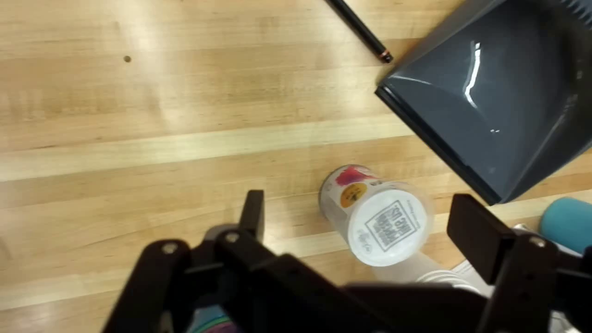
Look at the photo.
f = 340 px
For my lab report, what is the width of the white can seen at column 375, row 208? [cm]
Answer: 7.4 centimetres wide.
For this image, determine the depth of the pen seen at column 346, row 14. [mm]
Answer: Around 327 millimetres.
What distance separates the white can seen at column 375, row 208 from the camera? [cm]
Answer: I'd say 29.6 centimetres.
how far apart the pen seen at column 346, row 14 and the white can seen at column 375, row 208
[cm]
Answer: They're about 18.7 centimetres apart.
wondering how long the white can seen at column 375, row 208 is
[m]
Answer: I make the white can seen at column 375, row 208 about 0.112 metres.
